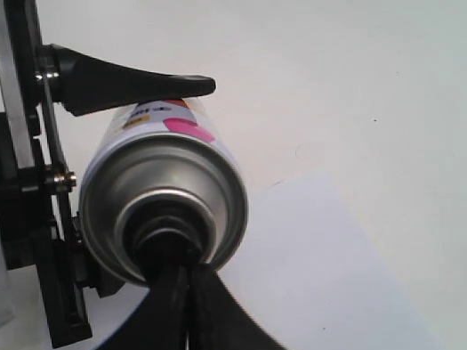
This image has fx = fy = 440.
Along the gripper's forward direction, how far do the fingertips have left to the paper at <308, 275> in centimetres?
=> 14.6 centimetres
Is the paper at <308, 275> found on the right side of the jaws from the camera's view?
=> yes
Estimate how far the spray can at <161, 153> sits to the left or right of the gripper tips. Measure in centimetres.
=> left 0.8 centimetres
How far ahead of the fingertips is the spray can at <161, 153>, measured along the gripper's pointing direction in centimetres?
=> 3.9 centimetres
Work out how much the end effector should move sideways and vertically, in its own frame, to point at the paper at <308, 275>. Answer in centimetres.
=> right 8.2 centimetres, then down 7.4 centimetres
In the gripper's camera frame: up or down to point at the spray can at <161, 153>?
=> up
